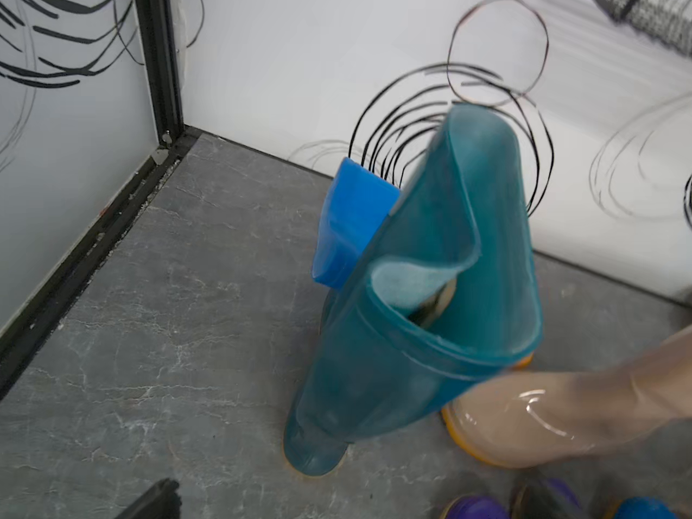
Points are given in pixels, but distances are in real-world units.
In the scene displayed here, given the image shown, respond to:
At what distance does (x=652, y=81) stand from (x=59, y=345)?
703mm

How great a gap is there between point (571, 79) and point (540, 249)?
26.8 cm

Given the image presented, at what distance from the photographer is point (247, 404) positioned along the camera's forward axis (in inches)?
13.43

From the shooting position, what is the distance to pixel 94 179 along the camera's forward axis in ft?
1.492

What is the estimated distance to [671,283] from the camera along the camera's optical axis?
0.637 meters

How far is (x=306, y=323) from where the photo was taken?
409 mm

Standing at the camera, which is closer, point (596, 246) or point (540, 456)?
point (540, 456)

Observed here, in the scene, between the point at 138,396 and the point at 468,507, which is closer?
the point at 468,507

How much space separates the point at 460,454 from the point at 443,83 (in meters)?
0.431

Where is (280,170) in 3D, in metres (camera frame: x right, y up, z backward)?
(-0.096, 0.121, -0.553)

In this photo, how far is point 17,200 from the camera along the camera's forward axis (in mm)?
356

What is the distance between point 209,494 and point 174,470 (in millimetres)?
35

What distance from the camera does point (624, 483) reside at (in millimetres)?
390

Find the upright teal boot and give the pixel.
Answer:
(404,323)

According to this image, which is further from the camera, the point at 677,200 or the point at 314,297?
the point at 677,200

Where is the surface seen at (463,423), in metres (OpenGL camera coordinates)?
(0.117, -0.153, -0.349)

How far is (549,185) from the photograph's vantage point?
1.856 ft

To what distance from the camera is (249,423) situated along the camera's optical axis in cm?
33.1
